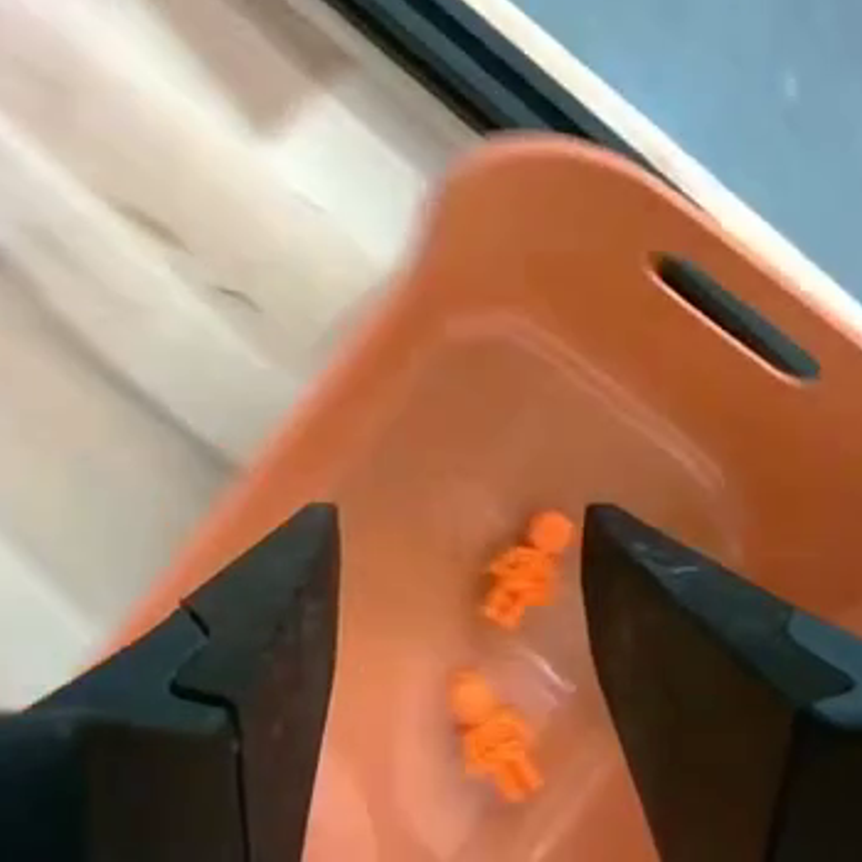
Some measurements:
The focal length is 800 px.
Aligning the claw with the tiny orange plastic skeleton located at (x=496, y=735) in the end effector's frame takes 1.6 centimeters right and 10.1 centimeters down.
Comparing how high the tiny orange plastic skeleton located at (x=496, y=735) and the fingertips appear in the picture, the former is lower.
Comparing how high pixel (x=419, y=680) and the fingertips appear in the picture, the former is lower.
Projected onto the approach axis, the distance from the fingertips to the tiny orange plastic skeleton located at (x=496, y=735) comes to 7.5 centimeters.
